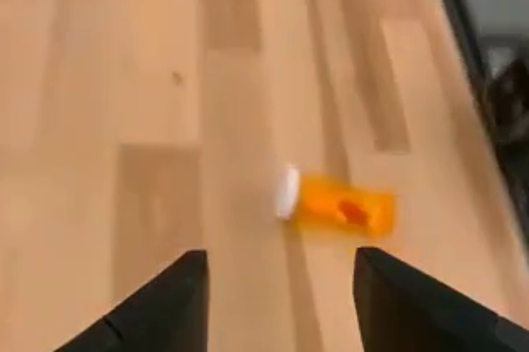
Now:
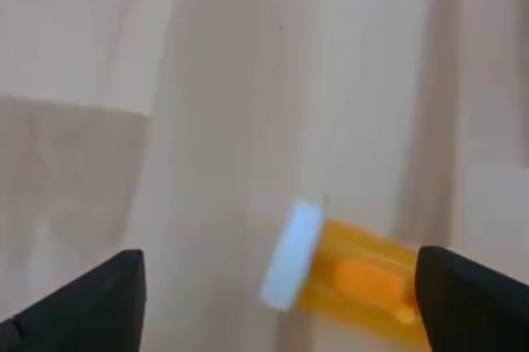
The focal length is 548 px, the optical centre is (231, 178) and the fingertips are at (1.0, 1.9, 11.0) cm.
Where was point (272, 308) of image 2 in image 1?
[281, 218]
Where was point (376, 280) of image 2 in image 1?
[325, 200]
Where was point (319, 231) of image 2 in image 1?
[299, 180]
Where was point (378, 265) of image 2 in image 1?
[325, 192]
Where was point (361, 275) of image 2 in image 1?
[318, 199]
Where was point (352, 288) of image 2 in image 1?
[316, 205]
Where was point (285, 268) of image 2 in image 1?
[285, 198]
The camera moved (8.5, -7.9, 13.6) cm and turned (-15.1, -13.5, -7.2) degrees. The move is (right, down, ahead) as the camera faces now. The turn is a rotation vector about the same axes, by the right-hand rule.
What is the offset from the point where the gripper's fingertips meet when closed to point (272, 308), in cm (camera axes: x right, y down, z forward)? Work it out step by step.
In image 1: (281, 218)
Lens distortion: small
Without the rotation = (281, 218) rotated by (15.1, 13.5, 7.2) degrees = (422, 85)
Parallax in y = 85 − 308 = -223 px
Pixels from centre = 85 − 178 = -93 px
Depth = (focal length × move down − pixels from centre × move ahead) ÷ parallax = (548 × (-7.9) − (-93) × 13.6) ÷ (-223) = (-4329.2 − (-1264.8)) ÷ (-223) = -3064.4 ÷ (-223) = 13.7 cm
Right of the camera = (x − centre x) × depth ÷ focal length = (272 − 231) × 13.7 ÷ 548 = 1.0 cm
Down from the camera = (y − centre y) × depth ÷ focal length = (308 − 178) × 13.7 ÷ 548 = 3.2 cm
From the fingertips = (right, down, depth) − fingertips = (1.0, 3.2, 13.7) − (1.0, 1.9, 11.0) = (0.0, 1.3, 2.7) cm
Would the fingertips close on that exact spot? no
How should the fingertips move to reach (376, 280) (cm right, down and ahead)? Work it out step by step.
In image 1: (325, 200)
Lens distortion: small
Without the rotation = (325, 200) rotated by (15.1, 13.5, 7.2) degrees = (476, 71)
Parallax in y = 71 − 280 = -209 px
Pixels from centre = 71 − 178 = -107 px
Depth = (focal length × move down − pixels from centre × move ahead) ÷ parallax = (548 × (-7.9) − (-107) × 13.6) ÷ (-209) = (-4329.2 − (-1455.2)) ÷ (-209) = -2874 ÷ (-209) = 13.8 cm
Right of the camera = (x − centre x) × depth ÷ focal length = (376 − 231) × 13.8 ÷ 548 = 3.7 cm
Down from the camera = (y − centre y) × depth ÷ focal length = (280 − 178) × 13.8 ÷ 548 = 2.6 cm
From the fingertips = (right, down, depth) − fingertips = (3.7, 2.6, 13.8) − (1.0, 1.9, 11.0) = (2.7, 0.7, 2.8) cm
Would the fingertips close on that exact spot? no
